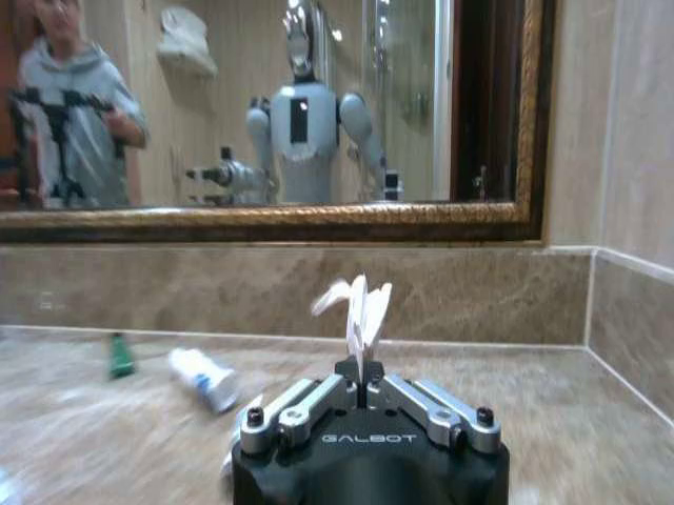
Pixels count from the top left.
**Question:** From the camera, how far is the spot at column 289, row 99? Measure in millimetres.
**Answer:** It's about 1312 mm away.

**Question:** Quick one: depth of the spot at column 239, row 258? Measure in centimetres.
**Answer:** The depth is 61.2 cm.

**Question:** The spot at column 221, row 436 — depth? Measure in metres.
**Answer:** Depth: 0.392 m.

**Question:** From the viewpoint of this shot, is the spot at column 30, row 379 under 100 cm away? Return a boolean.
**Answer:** True

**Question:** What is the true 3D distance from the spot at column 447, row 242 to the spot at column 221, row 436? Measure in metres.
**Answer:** About 0.394 m.

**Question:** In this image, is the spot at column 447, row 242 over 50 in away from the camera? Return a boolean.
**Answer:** False

